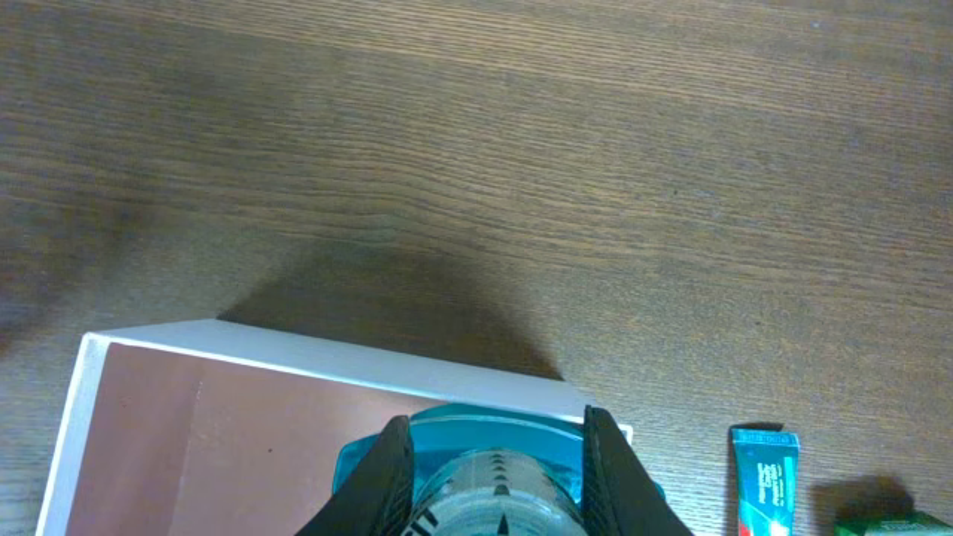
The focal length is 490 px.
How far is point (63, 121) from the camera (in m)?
0.254
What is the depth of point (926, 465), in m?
0.275
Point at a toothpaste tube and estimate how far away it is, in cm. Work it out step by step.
Pixel: (766, 448)
Endpoints: (737, 482), (794, 482)
Span in the image = 794 − 737 = 57 px
Physical span ≈ 2.9 cm
Depth = focal length × physical span / span in the image = 490 × 2.9 / 57 = 24.9 cm
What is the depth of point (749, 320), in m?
0.273
